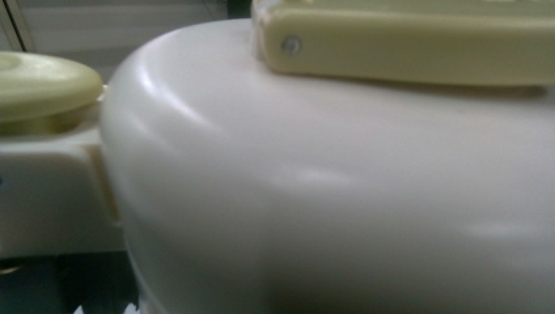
Prompt: How far is pixel (53,50) to pixel (33,39) in cm? Round it. Just the number.
Response: 6

Prompt: Is pixel (21,17) less than 160 cm from the camera? Return a boolean.
Response: true

Prompt: Depth of pixel (104,49) from the viewer in cm? Round it. Just the number.
Response: 118

Prompt: What depth does the camera see pixel (96,29) at in cm? Round it. Just the number.
Response: 114

Prompt: What's the camera depth reading for pixel (33,45) in cm? Round it. Just the number.
Response: 105

Prompt: How far into the scene is pixel (53,50), counting from the camera in cm? Round it. Just the number.
Response: 109

Prompt: Depth to pixel (33,39), please. Measure in cm. Round it. Just the number.
Response: 104

